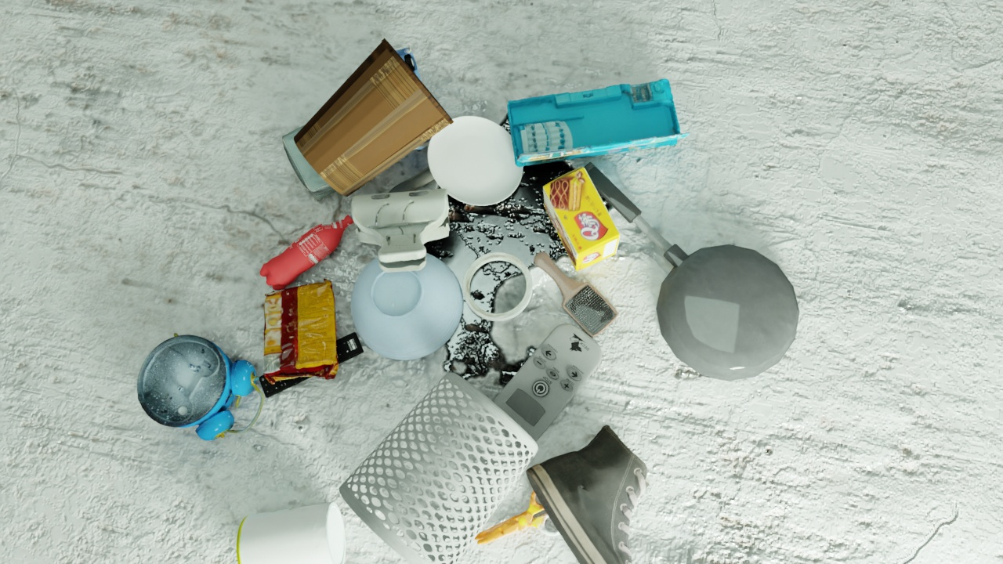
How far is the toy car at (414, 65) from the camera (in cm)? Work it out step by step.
Edges: (405, 47), (424, 148)
Physical span parallel to the image plane ≈ 14.4 cm
Span in the image = √((424 − 405)² + (148 − 47)²) = 103 px
Focal length ≈ 720 px
Depth = focal length × physical span / span in the image = 720 × 14.4 / 103 = 100.7 cm
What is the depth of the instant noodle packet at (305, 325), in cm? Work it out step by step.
Edges: (302, 285), (302, 377)
Physical span parallel to the image plane ≈ 12.0 cm
Span in the image = 377 − 285 = 92 px
Depth = focal length × physical span / span in the image = 720 × 12.0 / 92 = 93.9 cm
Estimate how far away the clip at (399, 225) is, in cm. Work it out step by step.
Edges: (351, 218), (448, 218)
Physical span parallel to the image plane ≈ 12.4 cm
Span in the image = 448 − 351 = 97 px
Depth = focal length × physical span / span in the image = 720 × 12.4 / 97 = 92.0 cm
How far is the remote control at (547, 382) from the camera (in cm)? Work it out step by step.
Edges: (587, 334), (515, 420)
Physical span parallel to the image plane ≈ 14.3 cm
Span in the image = √((587 − 515)² + (420 − 334)²) = 112 px
Depth = focal length × physical span / span in the image = 720 × 14.3 / 112 = 91.9 cm
